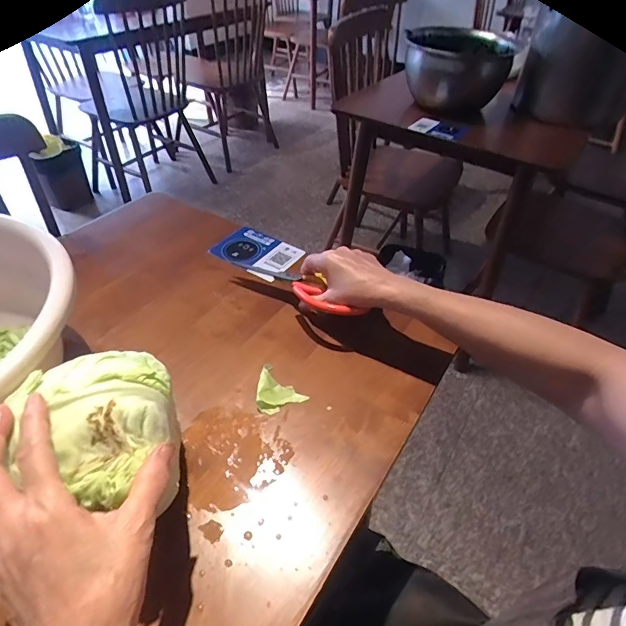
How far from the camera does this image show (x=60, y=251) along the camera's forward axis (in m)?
0.430

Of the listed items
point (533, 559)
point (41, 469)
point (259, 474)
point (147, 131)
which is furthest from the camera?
point (147, 131)

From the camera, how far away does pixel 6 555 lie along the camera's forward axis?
0.229 m

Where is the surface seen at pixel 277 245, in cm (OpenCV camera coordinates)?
(-5.5, -10.7, 67.1)

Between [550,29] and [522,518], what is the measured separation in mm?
1208

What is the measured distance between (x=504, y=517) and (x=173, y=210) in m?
1.097

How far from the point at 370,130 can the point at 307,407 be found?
1008 millimetres

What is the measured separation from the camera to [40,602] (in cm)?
22.0

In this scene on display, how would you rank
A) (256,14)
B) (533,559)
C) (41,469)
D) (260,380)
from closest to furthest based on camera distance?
(41,469) < (260,380) < (533,559) < (256,14)

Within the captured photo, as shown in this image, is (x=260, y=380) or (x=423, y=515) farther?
(x=423, y=515)

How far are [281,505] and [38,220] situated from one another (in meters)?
0.679

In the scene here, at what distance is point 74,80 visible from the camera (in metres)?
2.323

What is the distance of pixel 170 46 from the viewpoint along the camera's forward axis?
1846mm

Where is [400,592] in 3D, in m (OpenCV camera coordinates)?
(0.104, 0.331, 0.503)

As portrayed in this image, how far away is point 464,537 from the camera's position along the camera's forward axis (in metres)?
1.074

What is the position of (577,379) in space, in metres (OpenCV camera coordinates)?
(0.234, 0.058, 0.375)

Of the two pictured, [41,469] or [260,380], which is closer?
[41,469]

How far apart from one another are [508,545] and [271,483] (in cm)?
96.4

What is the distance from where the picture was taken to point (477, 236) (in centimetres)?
246.9

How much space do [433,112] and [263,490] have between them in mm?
1050

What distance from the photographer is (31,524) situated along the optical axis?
22.8 cm

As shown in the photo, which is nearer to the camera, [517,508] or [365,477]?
[365,477]

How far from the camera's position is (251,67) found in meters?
2.491
